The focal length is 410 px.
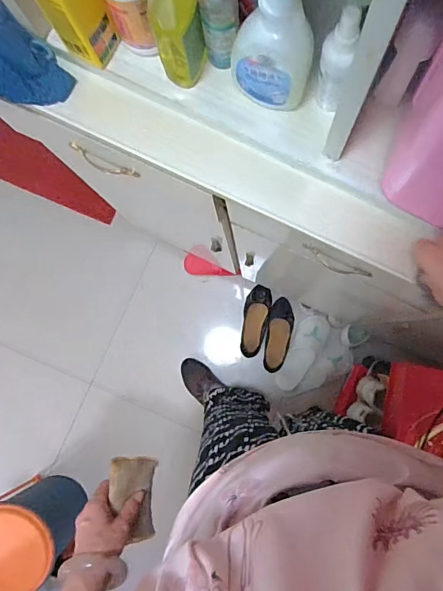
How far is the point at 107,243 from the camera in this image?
4.652 ft

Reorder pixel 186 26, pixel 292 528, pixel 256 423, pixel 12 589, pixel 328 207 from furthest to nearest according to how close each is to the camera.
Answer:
pixel 12 589 → pixel 256 423 → pixel 328 207 → pixel 186 26 → pixel 292 528

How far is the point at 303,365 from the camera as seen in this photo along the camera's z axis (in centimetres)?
130.3

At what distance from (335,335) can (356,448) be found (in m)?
0.95

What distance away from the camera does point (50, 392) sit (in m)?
1.95

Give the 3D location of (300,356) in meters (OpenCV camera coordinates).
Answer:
(0.263, 0.204, 1.308)

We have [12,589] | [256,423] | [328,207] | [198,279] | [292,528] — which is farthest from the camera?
[198,279]

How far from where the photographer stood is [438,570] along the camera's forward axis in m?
0.18

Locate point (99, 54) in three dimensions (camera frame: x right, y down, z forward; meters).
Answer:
(-0.132, -0.266, 0.489)

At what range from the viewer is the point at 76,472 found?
1.40 metres

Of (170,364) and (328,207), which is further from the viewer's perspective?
(170,364)

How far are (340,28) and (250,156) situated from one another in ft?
0.54

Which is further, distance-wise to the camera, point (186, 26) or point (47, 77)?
point (47, 77)

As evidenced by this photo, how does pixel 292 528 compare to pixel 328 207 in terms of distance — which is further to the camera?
pixel 328 207

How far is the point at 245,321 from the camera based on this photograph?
4.403 feet

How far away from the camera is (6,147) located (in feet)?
5.45

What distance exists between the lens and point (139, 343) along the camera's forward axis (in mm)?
1431

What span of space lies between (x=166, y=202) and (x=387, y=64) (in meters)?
1.00

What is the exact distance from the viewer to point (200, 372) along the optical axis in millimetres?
1333

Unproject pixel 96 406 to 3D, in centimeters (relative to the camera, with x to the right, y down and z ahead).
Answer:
(-41.9, 38.2, 142.5)

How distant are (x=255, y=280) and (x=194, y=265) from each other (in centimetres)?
21.0

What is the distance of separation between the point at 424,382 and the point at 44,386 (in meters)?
1.70

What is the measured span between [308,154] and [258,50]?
12.3cm
